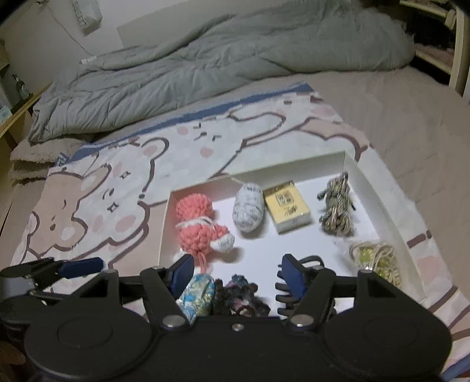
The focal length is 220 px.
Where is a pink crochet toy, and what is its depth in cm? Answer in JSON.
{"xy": [199, 226], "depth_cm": 30.1}
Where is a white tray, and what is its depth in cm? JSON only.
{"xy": [368, 197], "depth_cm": 29.5}
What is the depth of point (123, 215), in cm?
42.1
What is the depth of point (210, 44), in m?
0.77
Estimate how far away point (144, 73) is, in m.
0.76
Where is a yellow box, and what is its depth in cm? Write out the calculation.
Location: (286, 206)
Edge pixels: (280, 185), (296, 229)
Size in the image = sqrt((296 - 280)^2 + (229 - 185)^2) = 47 px
Real size ≈ 7.4 cm
Depth = focal length * real size / size in the image = 220 * 7.4 / 47 = 34.6 cm
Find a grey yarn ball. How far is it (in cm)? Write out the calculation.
Location: (248, 206)
Edge pixels: (233, 206), (266, 212)
Size in the image = sqrt((266 - 233)^2 + (212 - 206)^2) = 34 px
Real size ≈ 5.0 cm
Depth = focal length * real size / size in the image = 220 * 5.0 / 34 = 32.4 cm
